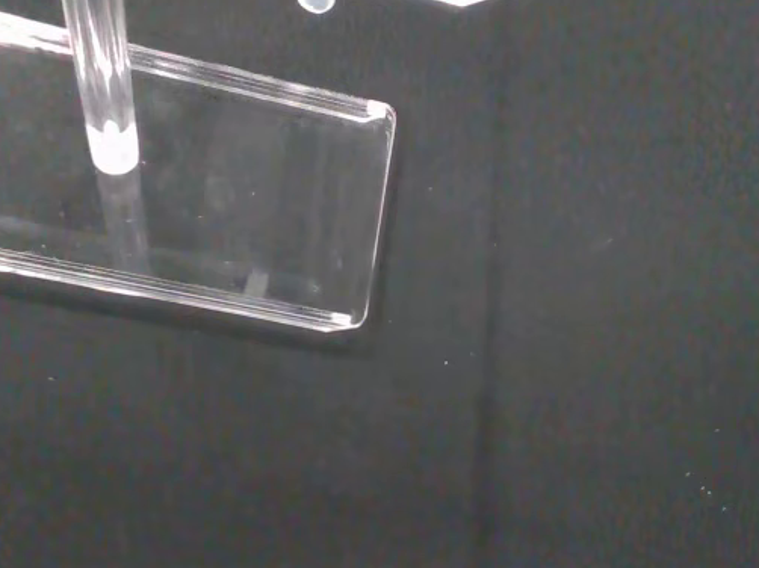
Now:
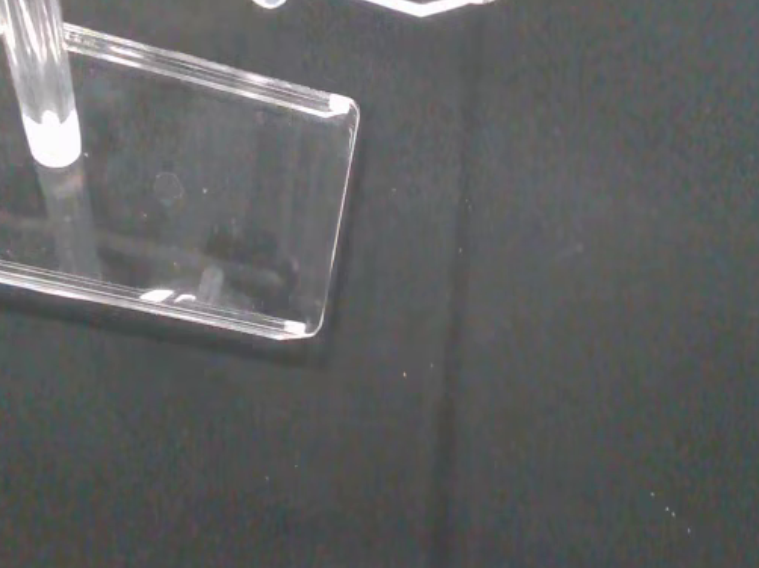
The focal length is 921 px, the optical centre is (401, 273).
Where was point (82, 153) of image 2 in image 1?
[140, 161]
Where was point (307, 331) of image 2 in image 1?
[353, 322]
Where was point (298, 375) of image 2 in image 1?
[344, 365]
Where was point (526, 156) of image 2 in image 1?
[555, 154]
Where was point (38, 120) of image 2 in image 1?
[100, 128]
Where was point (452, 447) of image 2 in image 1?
[493, 431]
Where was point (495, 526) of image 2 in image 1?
[536, 505]
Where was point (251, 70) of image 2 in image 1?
[293, 80]
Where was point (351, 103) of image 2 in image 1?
[387, 108]
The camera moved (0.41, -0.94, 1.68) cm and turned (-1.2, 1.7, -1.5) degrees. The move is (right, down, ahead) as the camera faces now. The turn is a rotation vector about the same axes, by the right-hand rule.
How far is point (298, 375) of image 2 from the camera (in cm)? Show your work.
Same point in image 1: (344, 365)
Lens distortion: small
Corrected for the turn = (344, 365) rotated by (1.2, -1.7, 1.5) degrees = (315, 344)
Disparity in y = 344 − 375 = -31 px
Pixels from centre = 344 − 273 = 71 px
Depth = (focal length × move down − pixels from centre × move ahead) / disparity = (921 × (-0.94) − 71 × 1.68) / (-31) = (-865.74 − 119.28) / (-31) = -985.02 / (-31) = 31.8 cm
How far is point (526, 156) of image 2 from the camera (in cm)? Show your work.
Same point in image 1: (555, 154)
Lens distortion: small
Corrected for the turn = (555, 154) rotated by (1.2, -1.7, 1.5) degrees = (531, 139)
Disparity in y = 139 − 156 = -17 px
Pixels from centre = 139 − 273 = -134 px
Depth = (focal length × move down − pixels from centre × move ahead) / disparity = (921 × (-0.94) − (-134) × 1.68) / (-17) = (-865.74 − (-225.12)) / (-17) = -640.62 / (-17) = 37.7 cm
